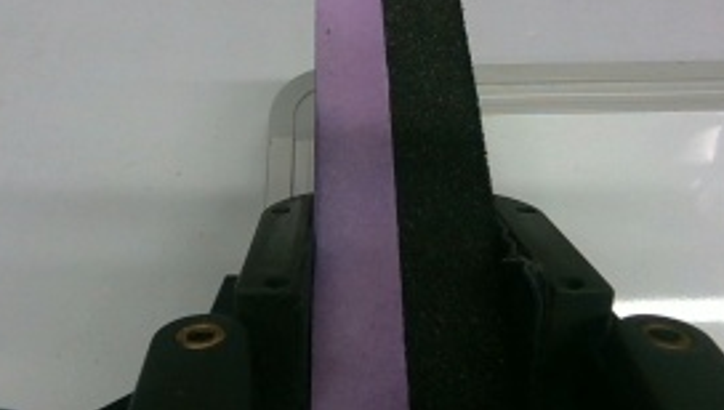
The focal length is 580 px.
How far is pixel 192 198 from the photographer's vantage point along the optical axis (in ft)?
0.521

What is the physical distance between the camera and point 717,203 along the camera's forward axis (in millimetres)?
148

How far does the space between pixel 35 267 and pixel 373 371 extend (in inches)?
4.62

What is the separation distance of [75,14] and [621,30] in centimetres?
18.3

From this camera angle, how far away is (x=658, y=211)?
0.482 ft

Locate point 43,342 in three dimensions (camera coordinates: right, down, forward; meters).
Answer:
(-0.078, 0.034, 0.138)

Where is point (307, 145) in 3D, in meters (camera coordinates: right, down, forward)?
(-0.015, -0.016, 0.155)

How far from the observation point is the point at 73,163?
0.165m

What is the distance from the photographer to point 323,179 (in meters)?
0.082

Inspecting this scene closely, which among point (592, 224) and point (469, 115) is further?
point (592, 224)

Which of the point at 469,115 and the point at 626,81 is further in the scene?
the point at 626,81

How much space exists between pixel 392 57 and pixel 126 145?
106 mm

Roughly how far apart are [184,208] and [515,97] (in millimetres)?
97

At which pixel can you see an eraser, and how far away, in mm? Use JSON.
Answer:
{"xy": [397, 251], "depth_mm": 77}

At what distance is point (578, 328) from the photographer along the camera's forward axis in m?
0.069

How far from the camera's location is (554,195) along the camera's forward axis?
14.9 centimetres

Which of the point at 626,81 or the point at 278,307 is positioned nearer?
the point at 278,307

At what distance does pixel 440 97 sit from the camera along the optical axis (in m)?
0.089
